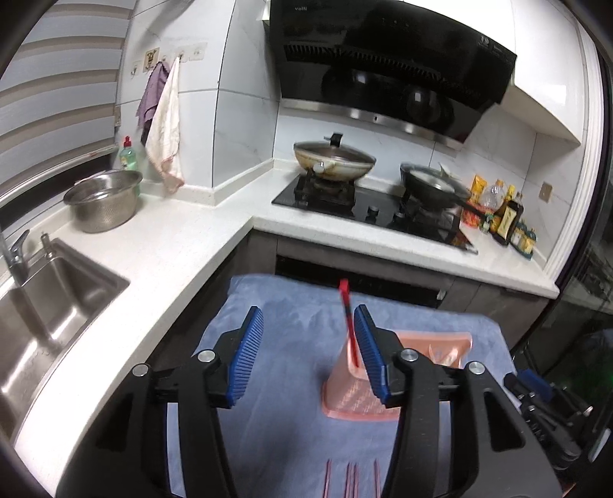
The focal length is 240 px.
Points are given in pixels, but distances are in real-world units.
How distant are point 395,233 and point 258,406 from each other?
0.626m

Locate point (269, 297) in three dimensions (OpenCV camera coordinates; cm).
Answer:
(-7.8, 10.1, 48.1)

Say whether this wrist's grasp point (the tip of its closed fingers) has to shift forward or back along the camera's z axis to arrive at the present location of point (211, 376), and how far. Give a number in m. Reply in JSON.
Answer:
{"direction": "back", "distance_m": 0.062}

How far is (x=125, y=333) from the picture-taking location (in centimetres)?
26.6

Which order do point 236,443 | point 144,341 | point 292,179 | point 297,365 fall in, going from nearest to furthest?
point 236,443
point 144,341
point 297,365
point 292,179

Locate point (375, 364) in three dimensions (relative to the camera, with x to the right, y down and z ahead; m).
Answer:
(0.025, 0.043, 0.078)

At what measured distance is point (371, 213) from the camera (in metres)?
0.757

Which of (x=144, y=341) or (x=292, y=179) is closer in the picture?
(x=144, y=341)

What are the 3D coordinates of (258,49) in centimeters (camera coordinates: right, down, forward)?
(-17.2, -71.0, 60.2)

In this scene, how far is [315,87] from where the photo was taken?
2.771ft

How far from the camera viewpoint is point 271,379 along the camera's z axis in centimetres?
33.0

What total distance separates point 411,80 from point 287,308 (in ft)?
3.101

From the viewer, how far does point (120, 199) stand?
0.468 m

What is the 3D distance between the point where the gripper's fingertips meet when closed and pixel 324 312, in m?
0.353

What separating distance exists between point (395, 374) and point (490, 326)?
2.079 feet

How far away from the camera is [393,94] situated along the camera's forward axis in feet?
2.561

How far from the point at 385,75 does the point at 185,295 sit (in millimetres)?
1004

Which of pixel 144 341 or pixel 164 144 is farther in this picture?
pixel 164 144

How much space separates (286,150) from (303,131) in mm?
132

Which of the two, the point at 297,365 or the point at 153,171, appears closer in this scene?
the point at 297,365

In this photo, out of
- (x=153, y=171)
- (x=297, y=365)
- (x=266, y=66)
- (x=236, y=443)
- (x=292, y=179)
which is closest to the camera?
(x=236, y=443)

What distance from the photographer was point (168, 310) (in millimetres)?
336

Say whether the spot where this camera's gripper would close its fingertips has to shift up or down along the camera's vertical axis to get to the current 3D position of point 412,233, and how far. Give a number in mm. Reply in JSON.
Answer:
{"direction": "up", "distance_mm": 86}

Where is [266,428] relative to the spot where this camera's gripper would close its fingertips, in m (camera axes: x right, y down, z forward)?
(-0.058, 0.218, 0.127)

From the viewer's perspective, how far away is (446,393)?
6.2 cm

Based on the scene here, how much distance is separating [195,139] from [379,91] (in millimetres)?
741

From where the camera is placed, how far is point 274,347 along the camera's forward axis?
0.382 metres
